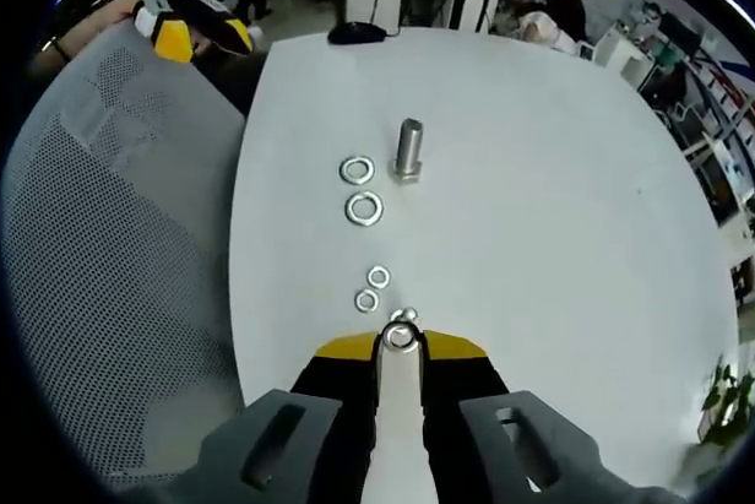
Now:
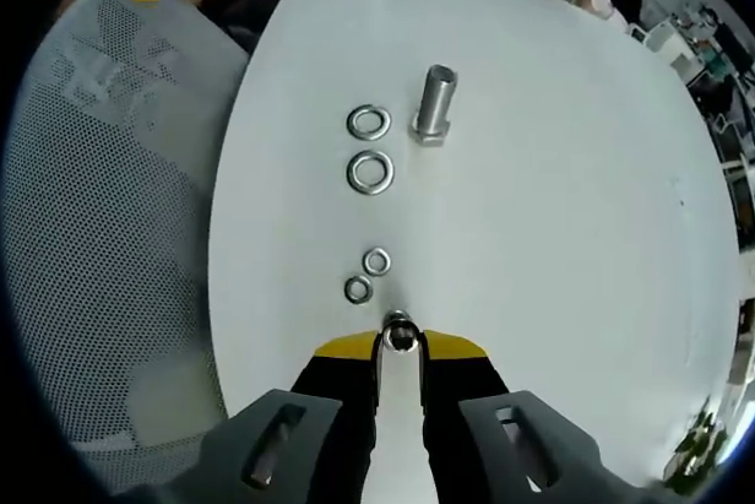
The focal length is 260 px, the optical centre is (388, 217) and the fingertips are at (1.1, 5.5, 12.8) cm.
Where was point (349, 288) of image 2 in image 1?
[358, 300]
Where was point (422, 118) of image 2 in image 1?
[399, 161]
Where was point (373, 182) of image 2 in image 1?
[366, 216]
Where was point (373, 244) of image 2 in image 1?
[373, 264]
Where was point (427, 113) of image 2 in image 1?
[403, 157]
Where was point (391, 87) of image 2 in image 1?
[371, 139]
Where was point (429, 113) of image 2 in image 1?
[405, 157]
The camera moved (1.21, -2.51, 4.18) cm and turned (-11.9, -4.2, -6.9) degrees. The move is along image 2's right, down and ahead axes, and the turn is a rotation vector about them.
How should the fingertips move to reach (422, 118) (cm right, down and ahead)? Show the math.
Match in image 1: (399, 161)
Lens distortion: too large to triangulate
Estimated depth ~ 18.0 cm
Right of the camera ~ 2.4 cm
Down from the camera ~ -7.3 cm
Offset = (right, down, depth) - fingertips = (2.4, -7.3, 18.0) - (1.1, 5.5, 12.8) = (1.3, -12.8, 5.2) cm
If I closed now, would that point be between the fingertips? no
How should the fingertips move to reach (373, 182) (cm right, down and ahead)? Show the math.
Match in image 1: (366, 216)
Lens distortion: small
With the camera's turn undone = (366, 216) rotated by (11.9, 4.2, 6.9) degrees = (388, 160)
Shift in y = 160 - 182 = -22 px
Pixels from centre = 160 - 217 = -57 px
Depth = (focal length * move down - pixels from centre * move ahead) / shift = (260 * (-2.51) - (-57) * 4.18) / (-22) = (-652.6 - (-238.26)) / (-22) = -414.34 / (-22) = 18.8 cm
Right of the camera = (x - centre x) * depth / focal length = (373 - 388) * 18.8 / 260 = -1.1 cm
Down from the camera = (y - centre y) * depth / focal length = (182 - 217) * 18.8 / 260 = -2.5 cm
Offset = (right, down, depth) - fingertips = (-1.1, -2.5, 18.8) - (1.1, 5.5, 12.8) = (-2.2, -8.0, 6.0) cm
If I closed now, would that point be between the fingertips? no
